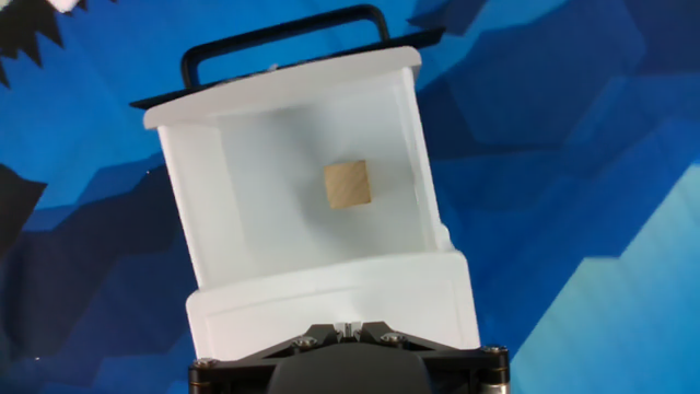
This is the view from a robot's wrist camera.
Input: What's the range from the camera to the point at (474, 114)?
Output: 46.4 cm
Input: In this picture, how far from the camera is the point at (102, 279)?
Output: 51.3 cm
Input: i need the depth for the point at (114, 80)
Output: 48.4 cm
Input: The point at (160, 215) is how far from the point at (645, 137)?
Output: 47.1 cm
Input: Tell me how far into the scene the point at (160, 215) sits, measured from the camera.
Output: 50.0 cm
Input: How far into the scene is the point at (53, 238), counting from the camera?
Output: 51.1 cm
